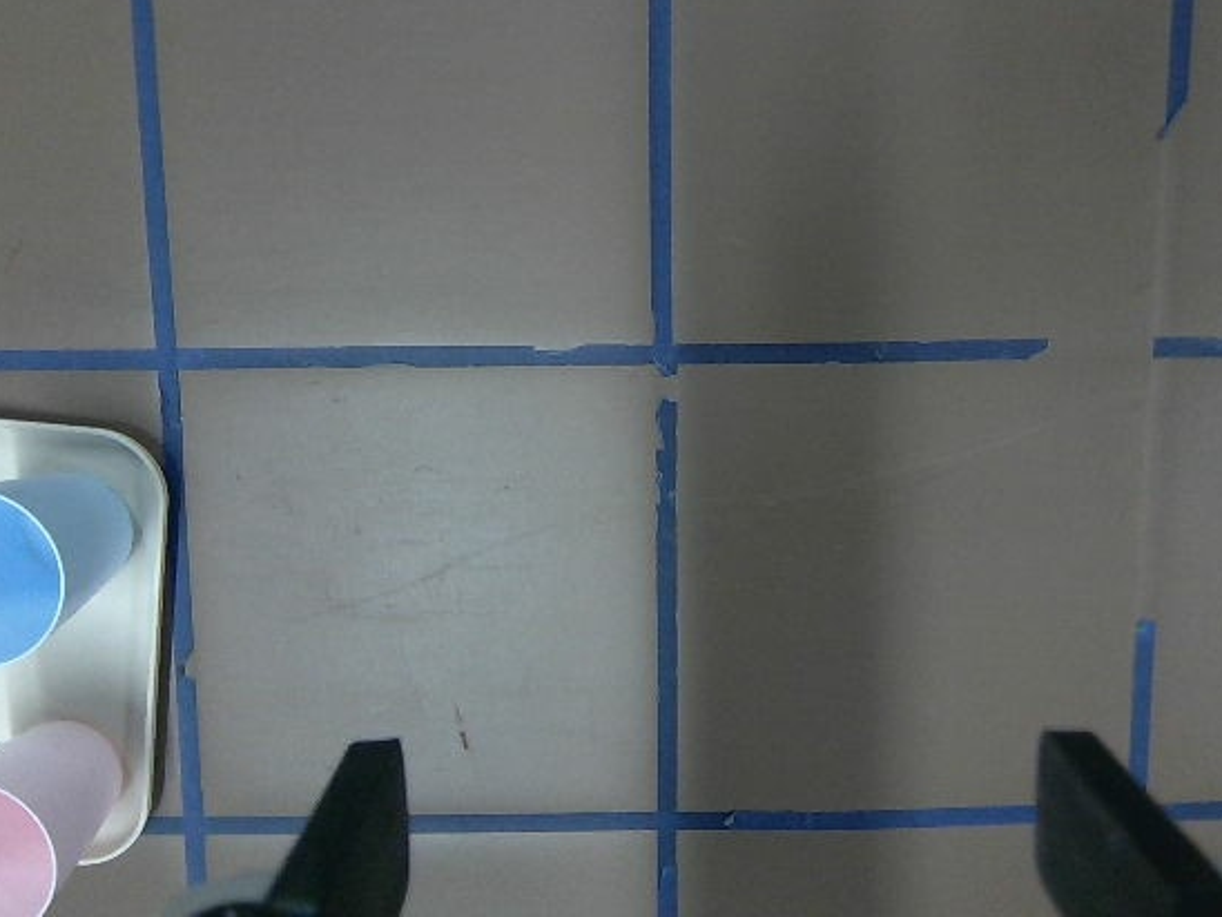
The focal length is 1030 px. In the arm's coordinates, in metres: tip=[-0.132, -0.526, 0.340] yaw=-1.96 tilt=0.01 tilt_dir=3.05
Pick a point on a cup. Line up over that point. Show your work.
Cup: at (16, 554)
Spot straight below the gripper: (658, 420)
Gap right in the picture ≈ -0.304 m
Gap up in the picture ≈ -0.057 m
Picture right, in the arm's axes = (cos(yaw), sin(yaw)) = (cos(-1.96), sin(-1.96)) = (-0.379, -0.925)
Picture up, in the arm's axes = (-sin(yaw), cos(yaw)) = (0.925, -0.379)
Move = gap right × picture right + gap up × picture up = -0.304 × (-0.379, -0.925) + (-0.057) × (0.925, -0.379) = (0.062, 0.303) m
New position = tip + move = (-0.132, -0.526) + (0.062, 0.303) = (-0.070, -0.223) m
Distance to move = √(0.062² + 0.303²) = 0.309 m
Lined up to begin with (within 0.02 m)? 0.309 ≥ 0.02, so no
